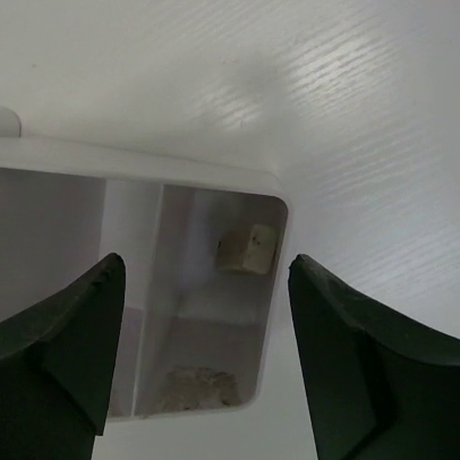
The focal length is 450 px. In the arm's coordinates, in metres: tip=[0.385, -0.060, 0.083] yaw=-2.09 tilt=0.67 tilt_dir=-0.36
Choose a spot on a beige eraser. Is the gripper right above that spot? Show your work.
Beige eraser: pixel (246, 250)
Where the gripper would land: (230, 206)
Offset right in the picture: about 0.011 m
Offset up in the picture: about -0.012 m
Picture right, in the arm's axes = (cos(yaw), sin(yaw)) = (cos(-2.09), sin(-2.09)) = (-0.496, -0.868)
Picture up, in the arm's axes = (-sin(yaw), cos(yaw)) = (0.868, -0.496)
Move = offset right * picture right + offset up * picture up = 0.011 * (-0.496, -0.868) + (-0.012) * (0.868, -0.496) = (-0.016, -0.004) m
Target = tip + move = (0.385, -0.060) + (-0.016, -0.004) = (0.369, -0.064) m
Distance to move = sqrt((-0.016)^2 + (-0.004)^2) = 0.016 m
Lined up (within 0.02 m)? 0.016 < 0.02, so yes
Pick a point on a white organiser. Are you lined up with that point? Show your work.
White organiser: pixel (67, 203)
Where the gripper would land: (230, 206)
Offset right in the picture: about -0.068 m
Offset up in the picture: about 0.011 m
Picture right, in the arm's axes = (cos(yaw), sin(yaw)) = (cos(-2.09), sin(-2.09)) = (-0.496, -0.868)
Picture up, in the arm's axes = (-sin(yaw), cos(yaw)) = (0.868, -0.496)
Move = offset right * picture right + offset up * picture up = -0.068 * (-0.496, -0.868) + 0.011 * (0.868, -0.496) = (0.043, 0.054) m
Target = tip + move = (0.385, -0.060) + (0.043, 0.054) = (0.428, -0.006) m
Distance to move = sqrt(0.043^2 + 0.054^2) = 0.069 m
Lined up (within 0.02 m)? 0.069 >= 0.02, so no
